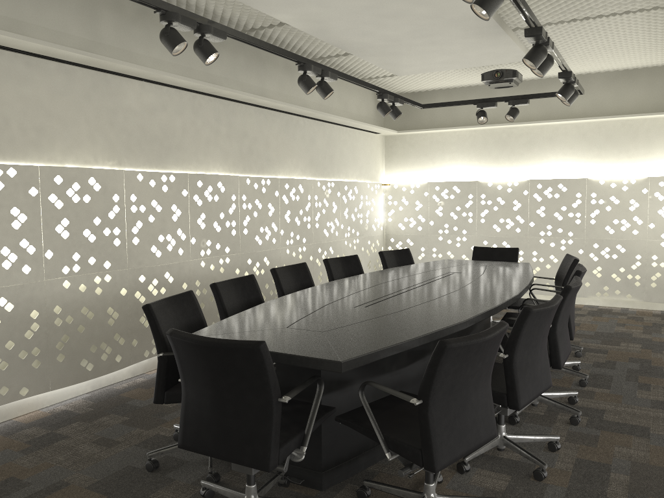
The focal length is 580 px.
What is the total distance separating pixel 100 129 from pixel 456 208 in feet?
15.0

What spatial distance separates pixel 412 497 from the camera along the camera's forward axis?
218 centimetres

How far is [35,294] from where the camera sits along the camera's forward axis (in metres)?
3.24

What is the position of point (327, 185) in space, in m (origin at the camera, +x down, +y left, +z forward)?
(-0.67, 0.04, 6.13)

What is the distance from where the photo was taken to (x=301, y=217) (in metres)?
5.67

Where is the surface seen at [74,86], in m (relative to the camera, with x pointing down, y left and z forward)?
(-0.99, 1.56, 3.49)

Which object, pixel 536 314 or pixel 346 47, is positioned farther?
pixel 346 47

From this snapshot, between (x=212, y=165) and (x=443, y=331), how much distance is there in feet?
9.11

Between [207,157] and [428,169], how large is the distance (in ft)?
11.4

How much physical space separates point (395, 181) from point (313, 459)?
214 inches

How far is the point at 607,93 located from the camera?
6.18 m

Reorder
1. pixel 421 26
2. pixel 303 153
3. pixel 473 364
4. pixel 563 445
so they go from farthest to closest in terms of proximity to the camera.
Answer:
pixel 303 153 → pixel 421 26 → pixel 563 445 → pixel 473 364

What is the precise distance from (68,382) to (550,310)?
2742mm

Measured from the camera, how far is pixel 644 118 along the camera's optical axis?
603 centimetres

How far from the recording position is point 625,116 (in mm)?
5910

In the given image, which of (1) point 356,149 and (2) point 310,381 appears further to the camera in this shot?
(1) point 356,149

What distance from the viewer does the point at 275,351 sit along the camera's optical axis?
6.86 feet

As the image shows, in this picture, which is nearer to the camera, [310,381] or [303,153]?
[310,381]

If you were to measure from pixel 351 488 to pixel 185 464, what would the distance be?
79 centimetres

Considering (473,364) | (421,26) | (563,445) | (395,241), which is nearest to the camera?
(473,364)

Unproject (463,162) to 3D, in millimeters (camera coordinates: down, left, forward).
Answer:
(-1054, -1600, 7005)

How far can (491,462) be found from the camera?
263 cm

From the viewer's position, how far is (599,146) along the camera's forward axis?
6258 millimetres
